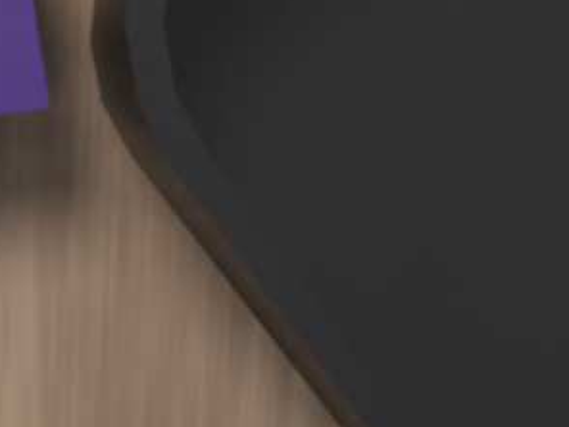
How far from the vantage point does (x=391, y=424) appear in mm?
149

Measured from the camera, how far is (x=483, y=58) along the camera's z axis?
0.192 metres

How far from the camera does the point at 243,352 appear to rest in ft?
0.611

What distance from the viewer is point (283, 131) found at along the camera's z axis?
179mm

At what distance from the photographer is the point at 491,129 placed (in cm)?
19.5

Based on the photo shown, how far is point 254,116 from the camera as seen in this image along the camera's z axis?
177mm

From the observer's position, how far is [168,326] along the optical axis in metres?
0.180
